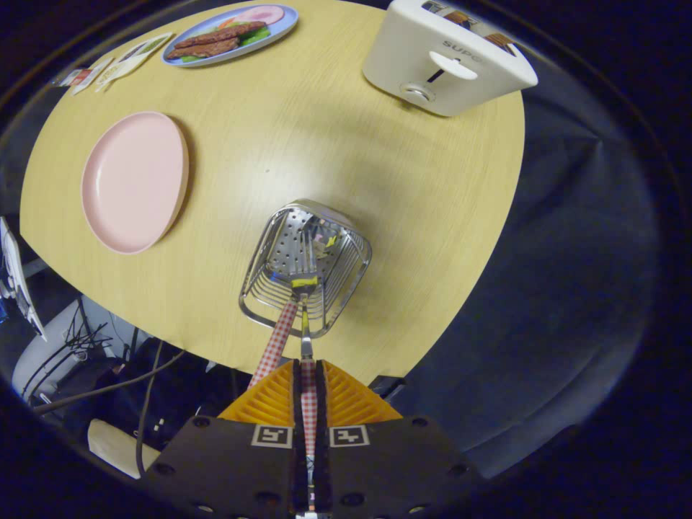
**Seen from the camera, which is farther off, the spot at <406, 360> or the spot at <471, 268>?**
the spot at <406, 360>

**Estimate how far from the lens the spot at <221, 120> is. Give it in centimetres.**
20.0 centimeters

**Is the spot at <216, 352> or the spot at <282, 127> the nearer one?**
the spot at <282, 127>

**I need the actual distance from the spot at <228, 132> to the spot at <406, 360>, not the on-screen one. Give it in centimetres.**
46.4 centimeters

